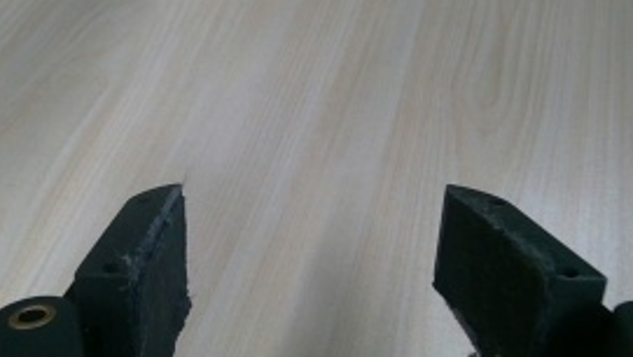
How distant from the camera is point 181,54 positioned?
0.230m

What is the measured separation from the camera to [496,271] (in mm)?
86

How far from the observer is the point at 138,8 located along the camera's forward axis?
0.807ft

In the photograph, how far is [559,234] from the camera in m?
0.190

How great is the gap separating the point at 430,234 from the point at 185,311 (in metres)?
0.106

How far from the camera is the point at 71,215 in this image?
18.2 cm

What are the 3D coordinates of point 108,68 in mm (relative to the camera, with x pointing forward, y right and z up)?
(223, -94, 50)

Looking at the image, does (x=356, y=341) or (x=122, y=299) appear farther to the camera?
(x=356, y=341)

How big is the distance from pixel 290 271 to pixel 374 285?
29 mm

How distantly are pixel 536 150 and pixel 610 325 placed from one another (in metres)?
0.149

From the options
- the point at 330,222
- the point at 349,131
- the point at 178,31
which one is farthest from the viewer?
the point at 178,31

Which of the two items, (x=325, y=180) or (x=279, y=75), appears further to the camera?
(x=279, y=75)

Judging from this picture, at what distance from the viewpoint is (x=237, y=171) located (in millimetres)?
197

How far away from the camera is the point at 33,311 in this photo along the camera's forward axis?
0.219 ft

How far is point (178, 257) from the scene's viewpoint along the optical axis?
0.321 ft

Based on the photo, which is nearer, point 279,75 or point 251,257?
point 251,257

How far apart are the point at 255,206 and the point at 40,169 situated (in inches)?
3.46

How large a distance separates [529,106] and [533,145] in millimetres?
21

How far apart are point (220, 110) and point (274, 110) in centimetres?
2.3

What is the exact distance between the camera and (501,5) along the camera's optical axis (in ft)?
0.847

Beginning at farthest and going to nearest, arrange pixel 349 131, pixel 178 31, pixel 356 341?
pixel 178 31 → pixel 349 131 → pixel 356 341

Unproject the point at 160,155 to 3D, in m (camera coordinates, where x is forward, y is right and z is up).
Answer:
(0.199, -0.063, 0.009)

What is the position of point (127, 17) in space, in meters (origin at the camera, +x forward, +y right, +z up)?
(0.242, -0.093, 0.079)
